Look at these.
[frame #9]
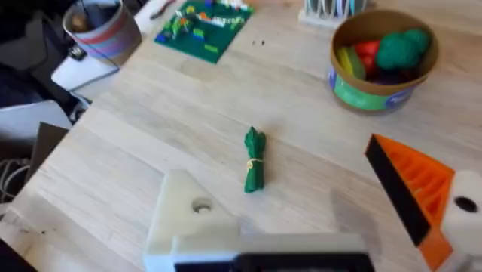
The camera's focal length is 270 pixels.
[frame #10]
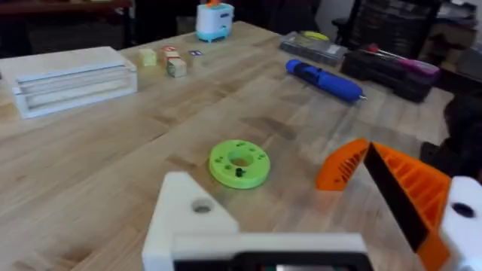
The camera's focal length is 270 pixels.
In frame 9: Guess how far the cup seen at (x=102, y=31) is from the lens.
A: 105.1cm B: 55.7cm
B
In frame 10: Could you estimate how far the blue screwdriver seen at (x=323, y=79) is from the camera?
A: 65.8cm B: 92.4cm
A
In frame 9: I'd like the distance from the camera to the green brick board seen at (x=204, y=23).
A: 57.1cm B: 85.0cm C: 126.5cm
A
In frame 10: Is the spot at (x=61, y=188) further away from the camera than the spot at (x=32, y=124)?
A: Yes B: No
B
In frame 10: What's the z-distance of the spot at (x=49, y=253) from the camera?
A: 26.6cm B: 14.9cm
A
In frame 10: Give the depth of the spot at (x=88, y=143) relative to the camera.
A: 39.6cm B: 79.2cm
A
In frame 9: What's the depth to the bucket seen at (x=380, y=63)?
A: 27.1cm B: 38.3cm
B
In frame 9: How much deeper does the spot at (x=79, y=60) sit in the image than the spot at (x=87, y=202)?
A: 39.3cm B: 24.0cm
B
